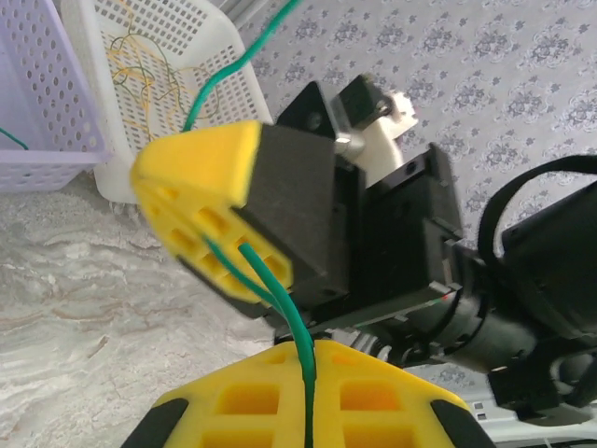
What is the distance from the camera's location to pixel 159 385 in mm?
351

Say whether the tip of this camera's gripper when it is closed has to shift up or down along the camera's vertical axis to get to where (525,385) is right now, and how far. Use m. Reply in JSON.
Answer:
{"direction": "down", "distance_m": 0.050}

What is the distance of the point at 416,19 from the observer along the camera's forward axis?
64.7 cm

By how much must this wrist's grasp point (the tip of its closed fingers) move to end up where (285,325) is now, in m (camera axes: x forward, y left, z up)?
(0.047, 0.008, -0.004)

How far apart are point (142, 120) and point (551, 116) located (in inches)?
24.42

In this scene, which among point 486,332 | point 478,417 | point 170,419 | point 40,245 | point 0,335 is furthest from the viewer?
point 478,417

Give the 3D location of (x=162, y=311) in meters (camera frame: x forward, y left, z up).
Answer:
(0.388, 0.149, -0.092)

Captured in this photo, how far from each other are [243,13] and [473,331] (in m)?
0.821

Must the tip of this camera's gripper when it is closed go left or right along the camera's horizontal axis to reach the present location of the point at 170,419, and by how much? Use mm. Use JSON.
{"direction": "left", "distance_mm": 23}

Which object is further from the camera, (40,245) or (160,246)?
(160,246)

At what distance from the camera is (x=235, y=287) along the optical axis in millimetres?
134

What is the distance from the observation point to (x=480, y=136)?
2.074 feet

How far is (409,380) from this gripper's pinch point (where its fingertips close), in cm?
3.1

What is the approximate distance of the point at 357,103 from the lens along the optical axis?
18.2 cm

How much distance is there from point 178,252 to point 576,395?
8.35 inches

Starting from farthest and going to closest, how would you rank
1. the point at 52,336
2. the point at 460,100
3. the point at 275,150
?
the point at 460,100, the point at 52,336, the point at 275,150

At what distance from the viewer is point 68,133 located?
0.339 m

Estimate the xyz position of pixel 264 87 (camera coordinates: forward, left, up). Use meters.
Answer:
(0.805, 0.085, 0.302)

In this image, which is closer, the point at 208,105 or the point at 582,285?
the point at 582,285

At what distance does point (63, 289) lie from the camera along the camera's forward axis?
319 millimetres

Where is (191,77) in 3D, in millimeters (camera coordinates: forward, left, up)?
(603, 184, 243)

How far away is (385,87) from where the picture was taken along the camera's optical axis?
0.691 meters

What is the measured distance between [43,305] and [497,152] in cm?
66.6

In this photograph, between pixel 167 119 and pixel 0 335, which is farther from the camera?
pixel 167 119

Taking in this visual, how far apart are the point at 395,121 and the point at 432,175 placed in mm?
68

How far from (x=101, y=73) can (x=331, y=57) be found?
511 millimetres

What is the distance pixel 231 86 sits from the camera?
57.4 cm
